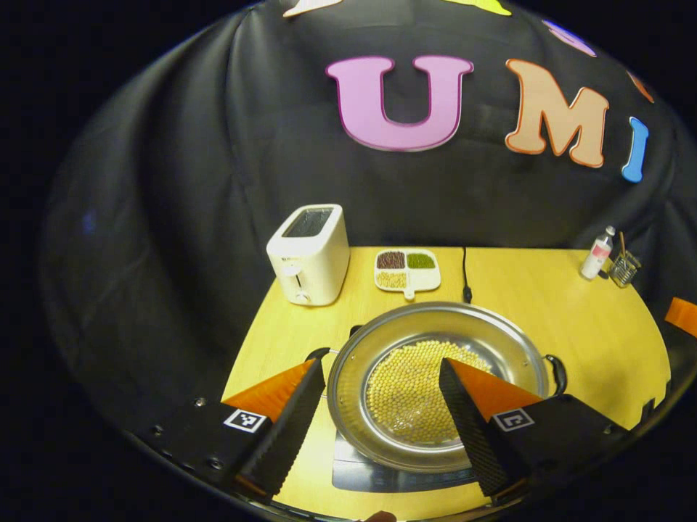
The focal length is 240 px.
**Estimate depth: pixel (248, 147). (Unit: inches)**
19.0 inches from the camera.

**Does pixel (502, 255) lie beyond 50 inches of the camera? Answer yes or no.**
No.

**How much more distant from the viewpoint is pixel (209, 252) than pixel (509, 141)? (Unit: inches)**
Pixel (209, 252) sits 5.7 inches further back.

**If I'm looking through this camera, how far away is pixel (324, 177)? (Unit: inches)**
Roughly 20.5 inches.

